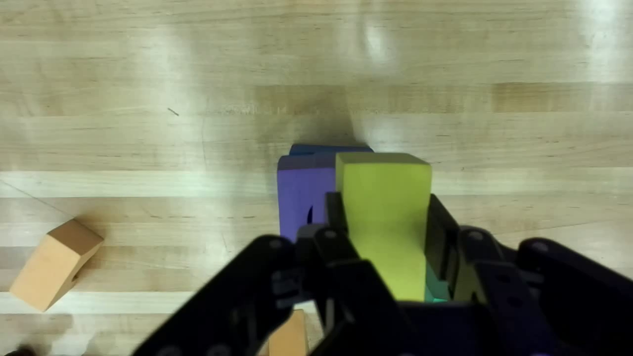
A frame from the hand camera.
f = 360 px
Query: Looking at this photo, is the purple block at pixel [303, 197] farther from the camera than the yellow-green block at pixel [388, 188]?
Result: yes
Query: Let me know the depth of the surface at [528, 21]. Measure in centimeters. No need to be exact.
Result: 31cm
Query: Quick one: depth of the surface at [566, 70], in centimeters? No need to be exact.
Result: 32cm
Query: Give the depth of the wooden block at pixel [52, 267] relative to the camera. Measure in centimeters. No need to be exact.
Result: 33cm
